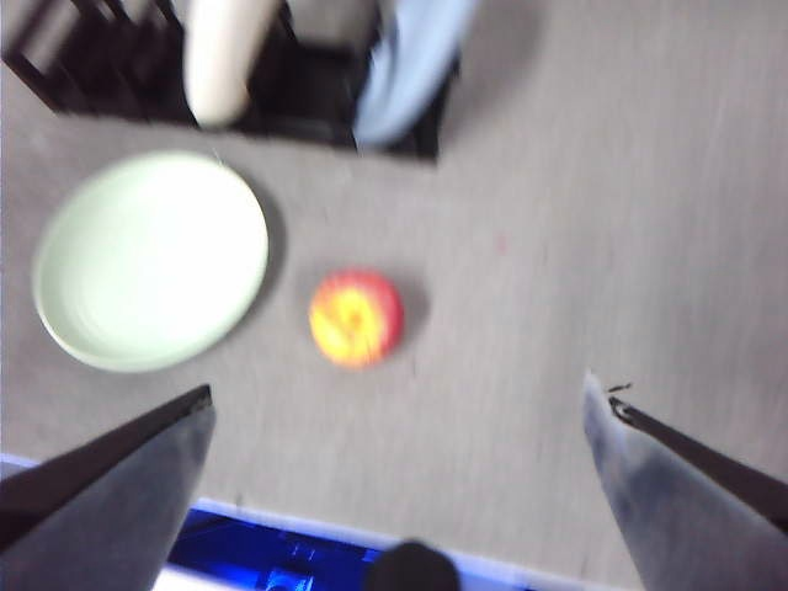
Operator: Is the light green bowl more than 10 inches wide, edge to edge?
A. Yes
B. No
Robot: B
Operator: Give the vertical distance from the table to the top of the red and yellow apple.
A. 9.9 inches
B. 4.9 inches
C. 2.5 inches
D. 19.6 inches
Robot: C
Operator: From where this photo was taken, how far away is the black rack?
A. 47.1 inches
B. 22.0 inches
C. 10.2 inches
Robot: B
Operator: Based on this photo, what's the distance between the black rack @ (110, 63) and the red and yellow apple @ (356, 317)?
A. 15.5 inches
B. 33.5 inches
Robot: A
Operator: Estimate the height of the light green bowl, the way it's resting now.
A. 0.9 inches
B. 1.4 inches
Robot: A
